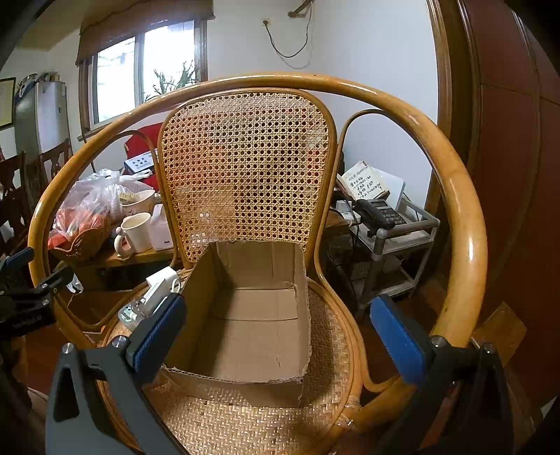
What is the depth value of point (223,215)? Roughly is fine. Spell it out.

eighteen inches

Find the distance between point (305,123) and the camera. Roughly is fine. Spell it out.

fifteen inches

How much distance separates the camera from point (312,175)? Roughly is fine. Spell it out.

sixteen inches

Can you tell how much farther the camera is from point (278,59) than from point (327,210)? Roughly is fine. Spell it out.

forty-seven inches

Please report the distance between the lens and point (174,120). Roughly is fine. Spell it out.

fifteen inches

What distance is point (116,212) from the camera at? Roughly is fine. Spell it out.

twenty-four inches

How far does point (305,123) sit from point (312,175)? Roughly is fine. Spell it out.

four inches

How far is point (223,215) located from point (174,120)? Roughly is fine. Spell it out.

ten inches

